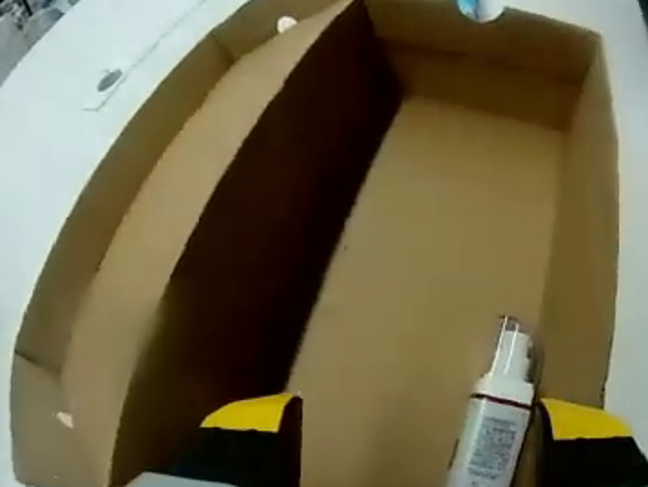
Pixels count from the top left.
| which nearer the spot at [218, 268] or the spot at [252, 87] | the spot at [218, 268] |
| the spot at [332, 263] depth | 0.22m |
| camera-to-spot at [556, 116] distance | 0.22m |
